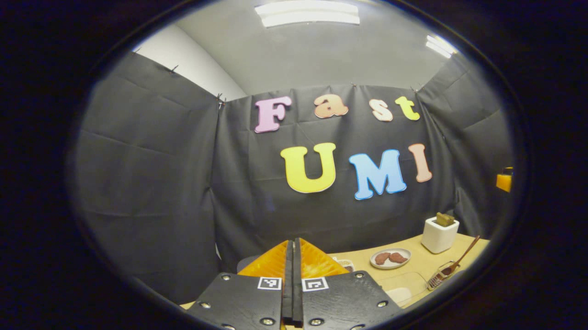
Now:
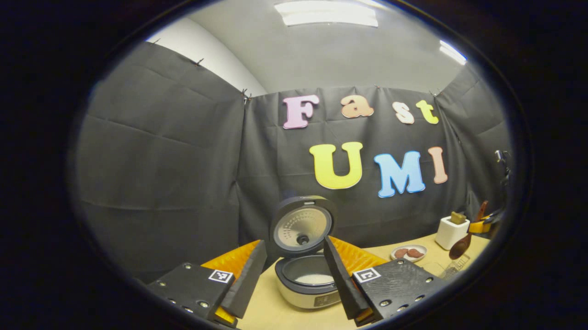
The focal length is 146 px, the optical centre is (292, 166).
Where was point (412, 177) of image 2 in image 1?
[391, 177]
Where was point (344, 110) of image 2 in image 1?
[317, 110]
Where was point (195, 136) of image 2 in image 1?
[168, 144]
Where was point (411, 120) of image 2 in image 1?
[390, 117]
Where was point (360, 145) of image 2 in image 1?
[333, 145]
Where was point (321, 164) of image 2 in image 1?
[292, 168]
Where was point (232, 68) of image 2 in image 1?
[211, 72]
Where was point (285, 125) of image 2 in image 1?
[256, 129]
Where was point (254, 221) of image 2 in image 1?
[229, 226]
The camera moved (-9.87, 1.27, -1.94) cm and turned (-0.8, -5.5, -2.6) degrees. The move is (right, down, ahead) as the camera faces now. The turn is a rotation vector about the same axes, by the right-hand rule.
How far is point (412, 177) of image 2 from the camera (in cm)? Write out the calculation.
Same point in image 1: (391, 177)
Lens distortion: too large to triangulate
Depth by eye ≈ 75.6 cm
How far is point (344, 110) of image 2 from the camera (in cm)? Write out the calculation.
Same point in image 1: (317, 110)
Lens distortion: too large to triangulate
Depth by eye ≈ 103.3 cm
